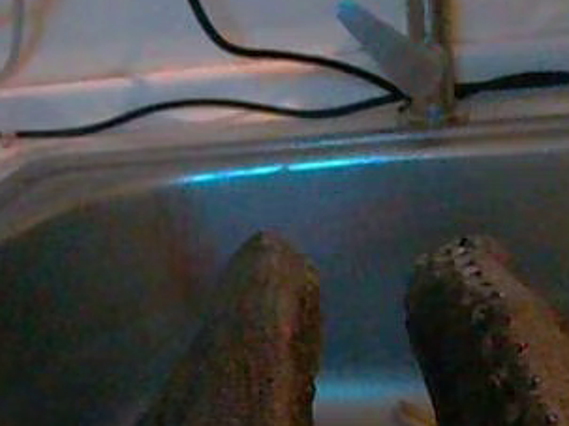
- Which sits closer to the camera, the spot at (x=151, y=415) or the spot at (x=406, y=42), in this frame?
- the spot at (x=151, y=415)
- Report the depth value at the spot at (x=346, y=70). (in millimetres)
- 486 mm
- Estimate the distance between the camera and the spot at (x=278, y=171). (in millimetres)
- 444 mm
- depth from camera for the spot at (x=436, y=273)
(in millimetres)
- 92 mm
